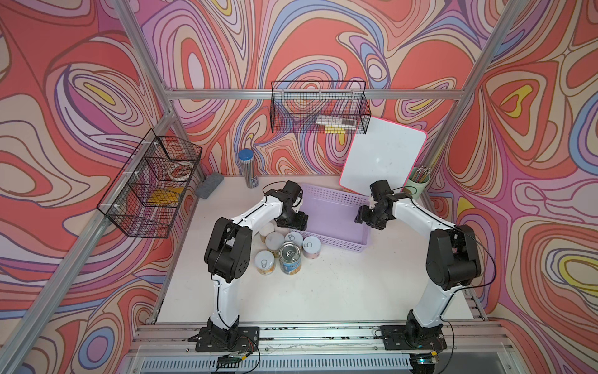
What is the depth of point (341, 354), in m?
0.73
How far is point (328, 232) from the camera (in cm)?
93.6
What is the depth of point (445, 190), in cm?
106.1
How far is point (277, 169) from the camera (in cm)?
124.0
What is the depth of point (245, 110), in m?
0.98
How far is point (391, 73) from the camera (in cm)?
88.3
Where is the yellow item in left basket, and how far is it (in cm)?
(164, 195), 72.6 cm
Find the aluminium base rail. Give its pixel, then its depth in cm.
(280, 349), 73.4 cm
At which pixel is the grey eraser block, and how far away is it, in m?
(208, 186), 1.150 m
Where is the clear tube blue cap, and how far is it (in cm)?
(245, 155), 116.7 cm
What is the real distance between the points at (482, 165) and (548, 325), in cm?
51.2
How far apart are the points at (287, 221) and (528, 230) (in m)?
0.74
